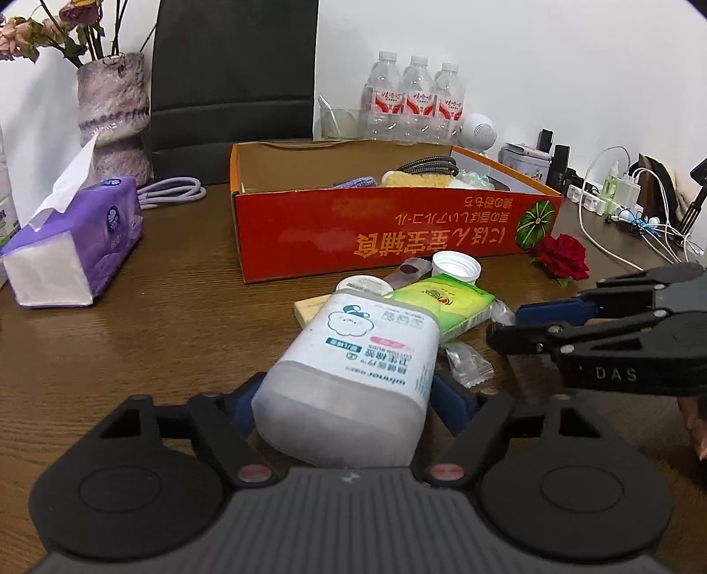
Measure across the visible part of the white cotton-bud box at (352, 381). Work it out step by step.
Real size ≈ 5.9 cm
Edge pixels: (274, 364), (429, 398)
Apparent size = √((429 − 274)² + (398 − 364)²) = 159 px
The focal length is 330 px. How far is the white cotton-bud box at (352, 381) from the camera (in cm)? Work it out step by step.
Depth = focal length × real size / apparent size = 330 × 5.9 / 159 = 12.2 cm
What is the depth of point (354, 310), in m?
0.149
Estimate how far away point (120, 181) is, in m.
0.247
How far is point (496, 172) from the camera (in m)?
0.385
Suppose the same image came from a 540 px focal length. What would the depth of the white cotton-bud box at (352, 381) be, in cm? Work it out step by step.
Depth = focal length × real size / apparent size = 540 × 5.9 / 159 = 20.0 cm
